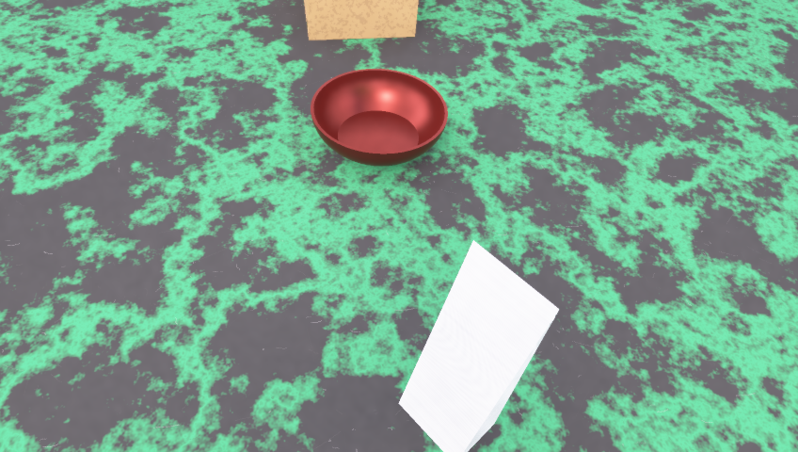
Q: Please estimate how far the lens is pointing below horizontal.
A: 49 degrees
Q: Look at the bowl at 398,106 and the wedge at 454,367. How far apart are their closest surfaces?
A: 16.2 cm
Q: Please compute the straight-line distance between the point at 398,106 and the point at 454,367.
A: 28.4 cm
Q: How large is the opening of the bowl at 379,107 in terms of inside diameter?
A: 10.9 cm
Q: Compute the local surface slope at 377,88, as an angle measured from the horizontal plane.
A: 58 degrees
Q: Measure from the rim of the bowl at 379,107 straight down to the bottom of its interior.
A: 3.0 cm
